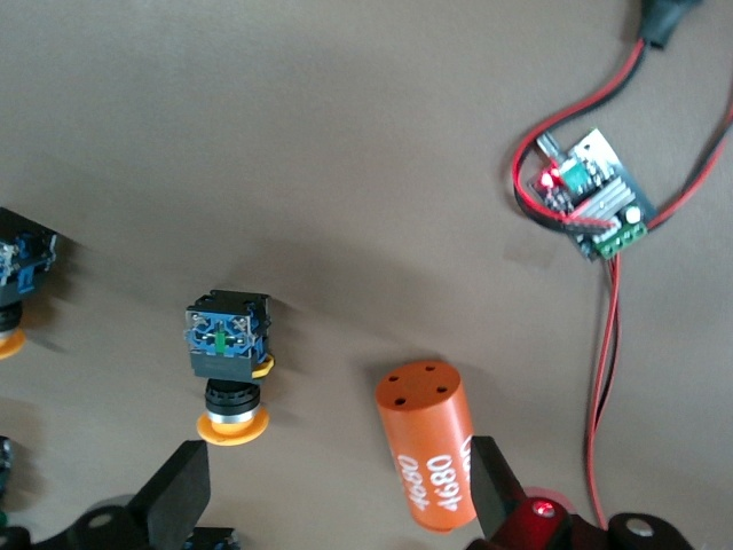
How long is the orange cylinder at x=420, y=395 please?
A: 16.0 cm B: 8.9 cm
B
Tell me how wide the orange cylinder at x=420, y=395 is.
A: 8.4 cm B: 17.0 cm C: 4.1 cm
C
